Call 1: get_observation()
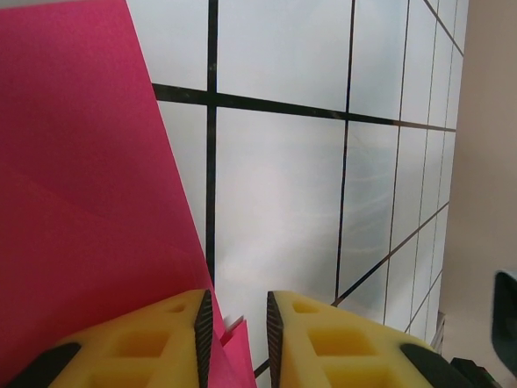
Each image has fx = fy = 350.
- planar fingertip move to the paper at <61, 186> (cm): left: 3.4; up: 4.2
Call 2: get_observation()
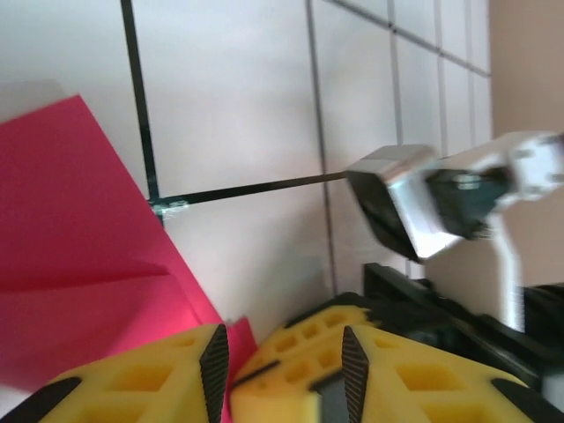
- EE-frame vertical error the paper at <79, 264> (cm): up: 1.3
